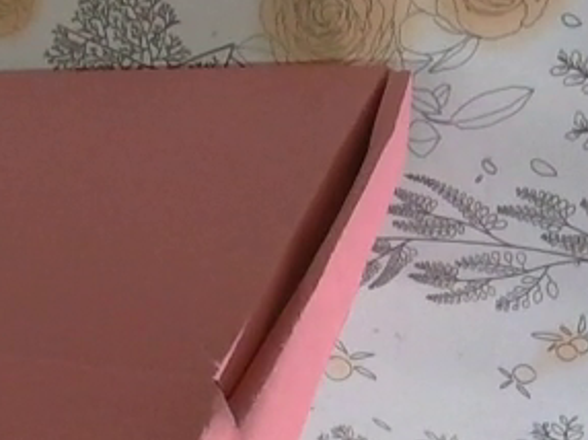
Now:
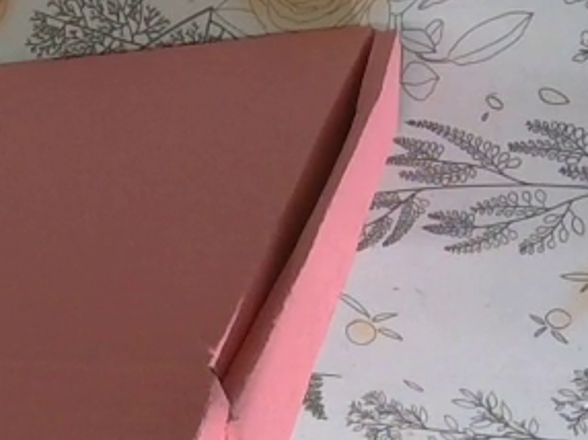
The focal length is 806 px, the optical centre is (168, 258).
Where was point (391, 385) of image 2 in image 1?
[360, 421]
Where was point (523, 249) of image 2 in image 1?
[499, 306]
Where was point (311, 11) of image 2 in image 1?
[328, 60]
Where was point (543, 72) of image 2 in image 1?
[537, 145]
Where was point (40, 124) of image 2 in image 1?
[63, 135]
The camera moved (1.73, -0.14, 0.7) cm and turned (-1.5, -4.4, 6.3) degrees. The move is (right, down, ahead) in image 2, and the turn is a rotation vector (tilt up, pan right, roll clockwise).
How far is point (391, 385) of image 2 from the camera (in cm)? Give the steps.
Same point in image 1: (360, 421)
Lens distortion: small
Corrected for the turn = (360, 421) rotated by (1.5, 4.4, -6.3) degrees = (442, 377)
Disparity in x = 442 - 391 = 51 px
Pixels from centre = 442 - 168 = 274 px
Depth = (focal length * move right - pixels from centre * move ahead) / disparity = (806 * 1.73 - 274 * 0.7) / 51 = (1394.38 - 191.8) / 51 = 1202.58 / 51 = 23.6 cm
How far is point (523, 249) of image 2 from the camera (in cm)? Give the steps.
Same point in image 1: (499, 306)
Lens distortion: small
Corrected for the turn = (499, 306) rotated by (1.5, 4.4, -6.3) degrees = (576, 245)
Disparity in x = 576 - 523 = 53 px
Pixels from centre = 576 - 168 = 408 px
Depth = (focal length * move right - pixels from centre * move ahead) / disparity = (806 * 1.73 - 408 * 0.7) / 53 = (1394.38 - 285.6) / 53 = 1108.78 / 53 = 20.9 cm
